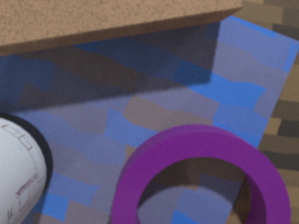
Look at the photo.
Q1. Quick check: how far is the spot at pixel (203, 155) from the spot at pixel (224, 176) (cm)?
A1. Estimated: 3.8 centimetres.

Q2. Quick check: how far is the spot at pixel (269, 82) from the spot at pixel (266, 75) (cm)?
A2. Estimated: 0.5 centimetres.

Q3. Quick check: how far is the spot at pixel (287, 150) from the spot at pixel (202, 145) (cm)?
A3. Estimated: 6.7 centimetres.

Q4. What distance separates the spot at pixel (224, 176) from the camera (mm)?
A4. Roughly 193 millimetres from the viewpoint.

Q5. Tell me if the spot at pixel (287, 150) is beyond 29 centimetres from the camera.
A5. no

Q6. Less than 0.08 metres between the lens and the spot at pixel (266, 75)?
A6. no

